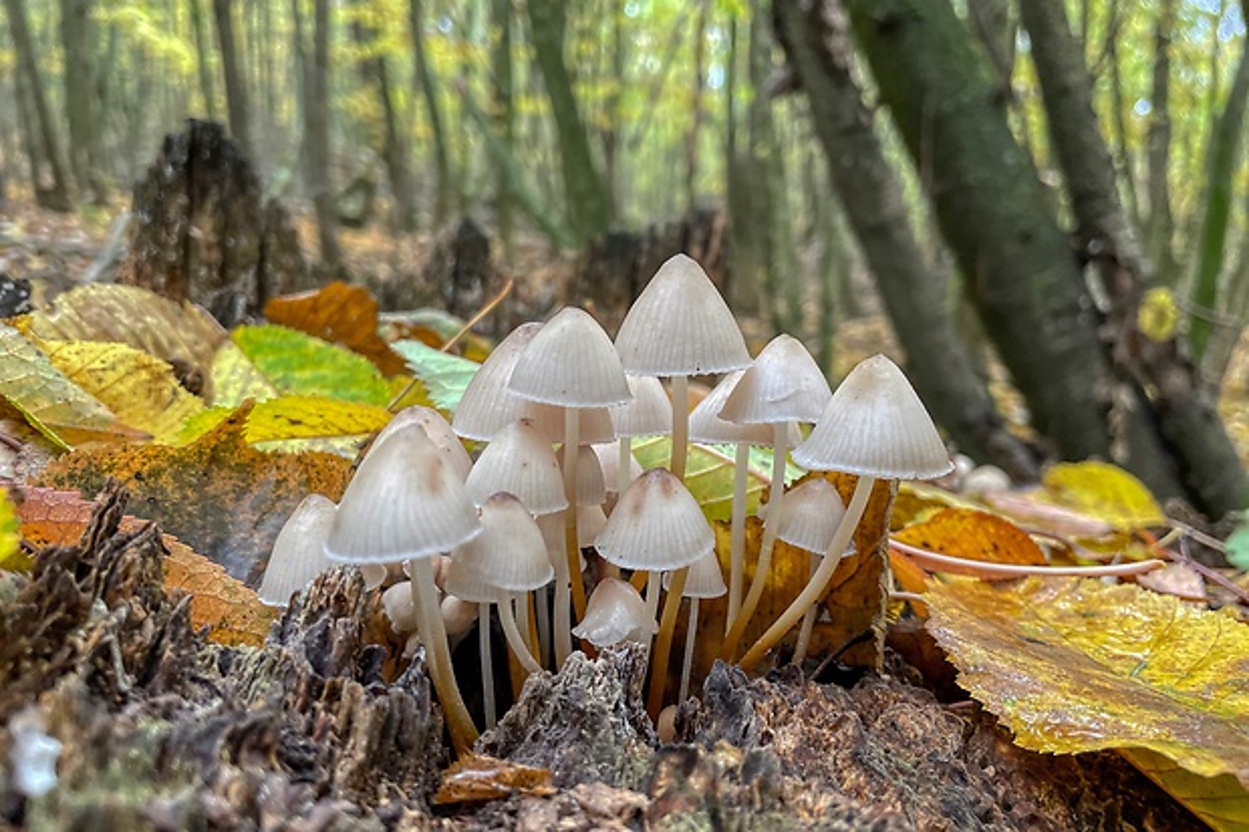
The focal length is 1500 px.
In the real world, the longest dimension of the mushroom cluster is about 9.7 cm.
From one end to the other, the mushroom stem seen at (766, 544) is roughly 3.6 cm.
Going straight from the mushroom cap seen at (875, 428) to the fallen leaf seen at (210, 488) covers 10.7 cm.
